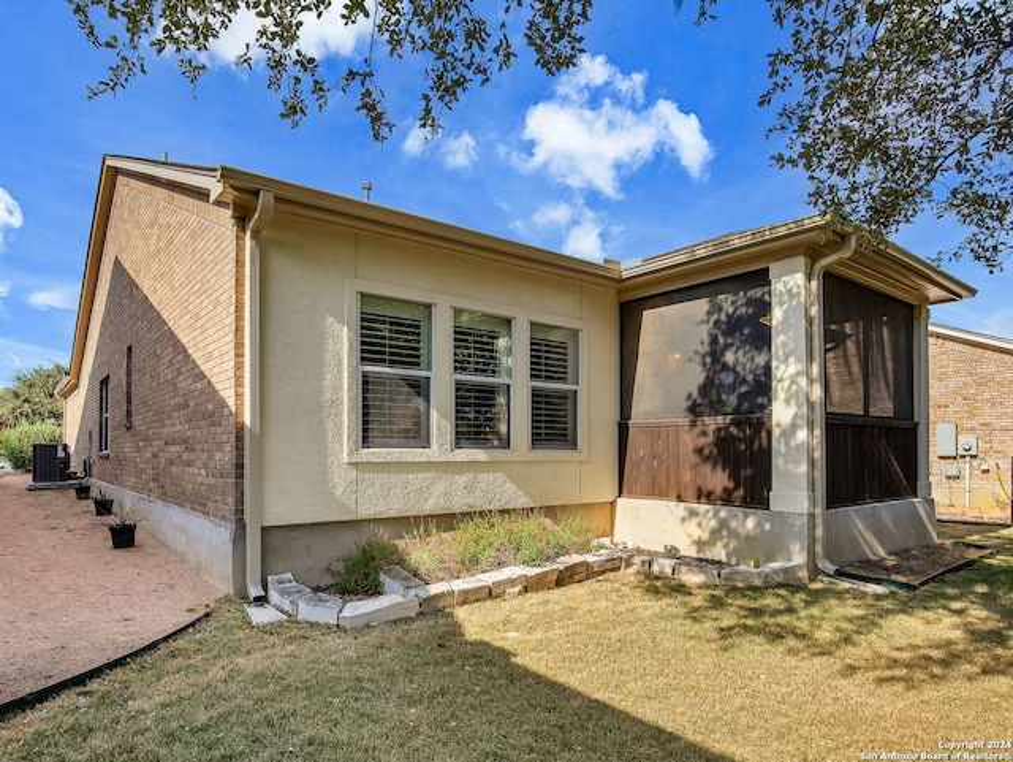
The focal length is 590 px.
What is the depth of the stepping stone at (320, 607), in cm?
480.1
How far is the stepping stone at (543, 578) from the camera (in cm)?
587.7
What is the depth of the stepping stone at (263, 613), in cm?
484.8
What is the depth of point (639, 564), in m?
6.674
